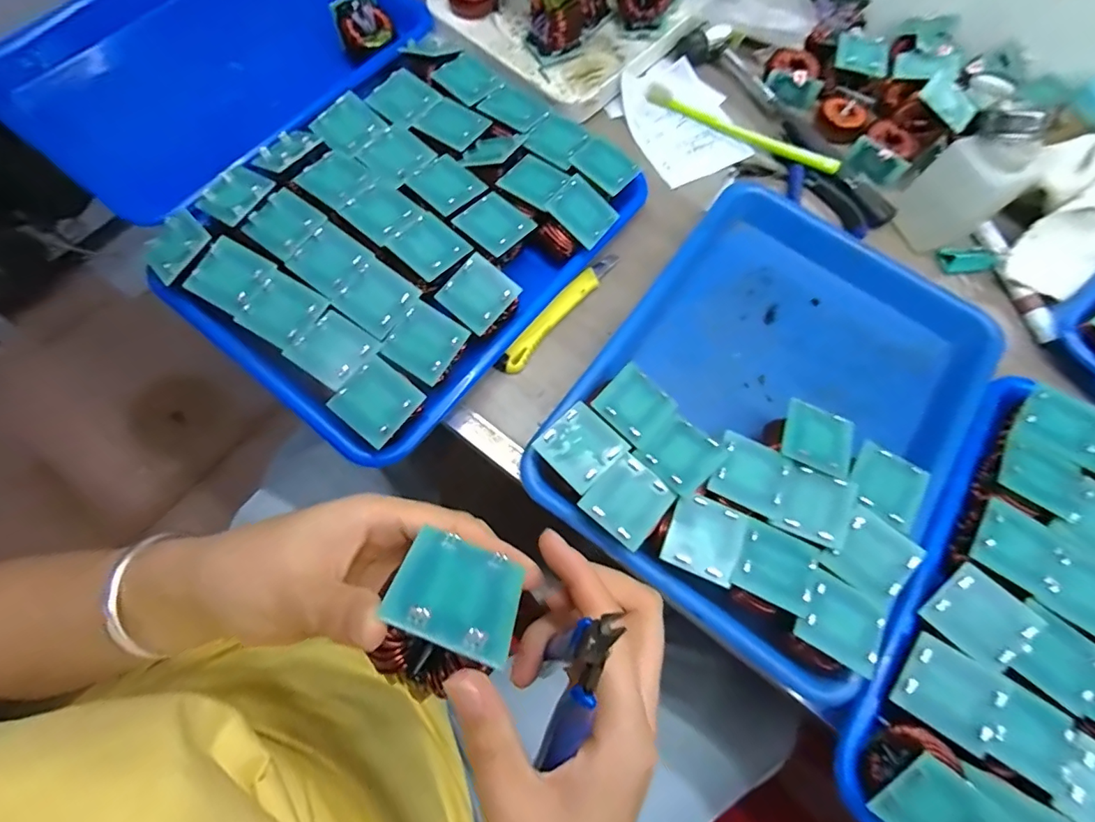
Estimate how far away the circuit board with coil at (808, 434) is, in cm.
33.7
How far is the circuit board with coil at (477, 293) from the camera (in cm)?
36.7
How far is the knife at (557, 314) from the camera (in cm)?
39.2
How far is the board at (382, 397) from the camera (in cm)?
32.1
